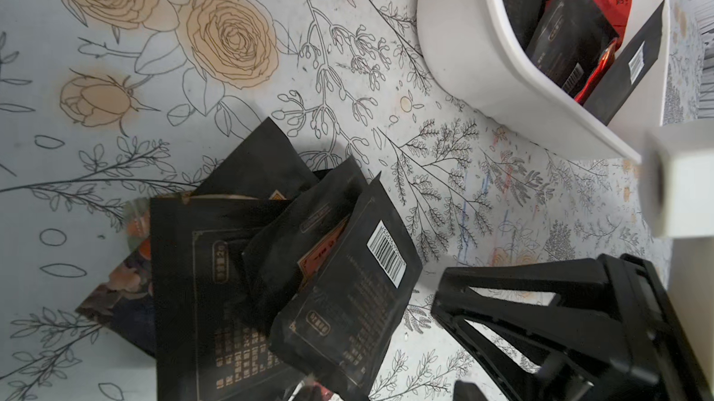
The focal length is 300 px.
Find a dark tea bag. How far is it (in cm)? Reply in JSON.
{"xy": [284, 254], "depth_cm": 11.7}
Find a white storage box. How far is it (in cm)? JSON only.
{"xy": [479, 63], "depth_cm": 16.2}
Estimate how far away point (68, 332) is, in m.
0.11
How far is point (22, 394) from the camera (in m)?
0.10
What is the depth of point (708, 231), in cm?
9.2
